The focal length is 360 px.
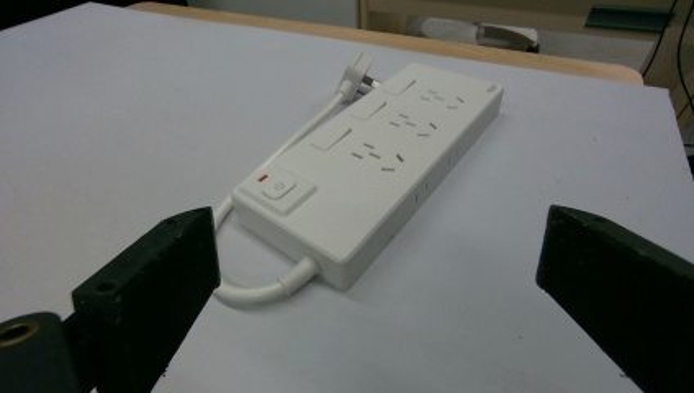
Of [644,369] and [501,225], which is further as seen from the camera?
[501,225]

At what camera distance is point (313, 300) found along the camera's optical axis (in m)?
0.180

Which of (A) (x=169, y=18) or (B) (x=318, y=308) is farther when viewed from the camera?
(A) (x=169, y=18)

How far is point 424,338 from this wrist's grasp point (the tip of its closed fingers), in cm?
8.3

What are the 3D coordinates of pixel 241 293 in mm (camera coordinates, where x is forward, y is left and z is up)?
(175, 52, -48)

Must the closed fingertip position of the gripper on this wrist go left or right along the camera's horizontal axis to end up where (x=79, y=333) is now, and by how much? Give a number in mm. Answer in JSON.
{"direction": "left", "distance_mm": 53}

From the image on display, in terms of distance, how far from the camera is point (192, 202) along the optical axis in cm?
23.6

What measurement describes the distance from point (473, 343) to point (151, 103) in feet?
1.102

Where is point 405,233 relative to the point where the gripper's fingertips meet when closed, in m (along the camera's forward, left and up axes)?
(0.098, -0.026, -0.015)

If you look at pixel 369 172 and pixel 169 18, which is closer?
pixel 369 172

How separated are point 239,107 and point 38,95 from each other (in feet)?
0.715

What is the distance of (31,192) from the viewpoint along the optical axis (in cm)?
24.9

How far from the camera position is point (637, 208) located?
216mm

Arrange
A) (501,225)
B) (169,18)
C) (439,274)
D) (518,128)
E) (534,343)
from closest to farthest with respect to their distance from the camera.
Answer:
1. (534,343)
2. (439,274)
3. (501,225)
4. (518,128)
5. (169,18)

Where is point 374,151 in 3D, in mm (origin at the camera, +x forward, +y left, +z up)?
(227, -18, 28)

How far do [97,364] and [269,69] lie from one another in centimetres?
36.0

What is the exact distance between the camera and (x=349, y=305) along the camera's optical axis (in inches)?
6.99

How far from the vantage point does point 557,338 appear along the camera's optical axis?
0.162 meters

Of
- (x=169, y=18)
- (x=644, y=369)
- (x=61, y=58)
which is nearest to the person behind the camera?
(x=644, y=369)

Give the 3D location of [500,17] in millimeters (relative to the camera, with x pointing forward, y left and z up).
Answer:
(1250, -543, 633)

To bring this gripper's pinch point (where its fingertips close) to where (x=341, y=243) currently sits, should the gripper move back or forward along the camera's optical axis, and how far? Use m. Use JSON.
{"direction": "forward", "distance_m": 0.064}

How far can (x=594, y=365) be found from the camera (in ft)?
0.500

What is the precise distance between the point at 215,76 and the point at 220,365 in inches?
12.03

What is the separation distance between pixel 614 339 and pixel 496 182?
176 mm

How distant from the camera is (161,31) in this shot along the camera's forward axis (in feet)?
1.573

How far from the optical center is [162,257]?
71 millimetres

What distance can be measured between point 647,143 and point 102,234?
0.381m
